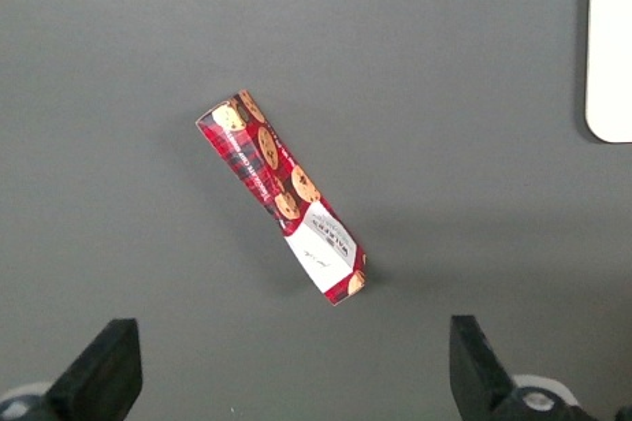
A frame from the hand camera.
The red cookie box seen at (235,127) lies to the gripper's left.
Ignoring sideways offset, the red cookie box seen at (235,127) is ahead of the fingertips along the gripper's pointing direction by 358 mm.
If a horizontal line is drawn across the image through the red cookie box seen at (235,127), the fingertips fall below it.
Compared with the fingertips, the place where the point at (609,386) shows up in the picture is lower.
